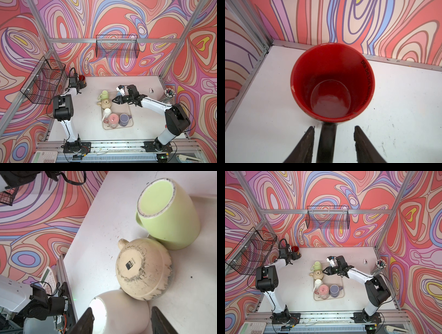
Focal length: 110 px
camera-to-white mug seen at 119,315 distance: 0.17 m
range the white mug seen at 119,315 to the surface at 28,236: 0.60 m
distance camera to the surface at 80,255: 0.51 m
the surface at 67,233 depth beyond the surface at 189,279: 0.48 m
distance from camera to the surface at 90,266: 0.42 m
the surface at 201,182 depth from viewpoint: 0.20 m
